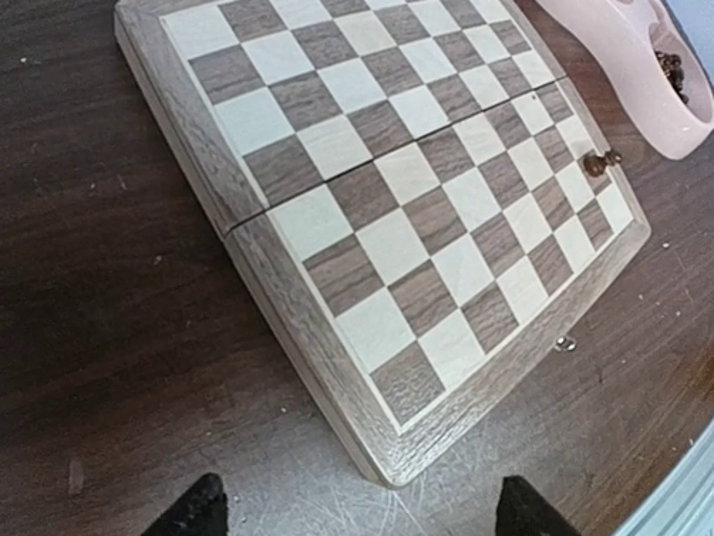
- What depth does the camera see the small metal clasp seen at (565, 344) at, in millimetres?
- 280 millimetres
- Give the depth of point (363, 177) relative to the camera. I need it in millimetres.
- 236 millimetres
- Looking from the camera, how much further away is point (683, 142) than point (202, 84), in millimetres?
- 190 millimetres
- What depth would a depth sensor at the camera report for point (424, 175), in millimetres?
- 252 millimetres
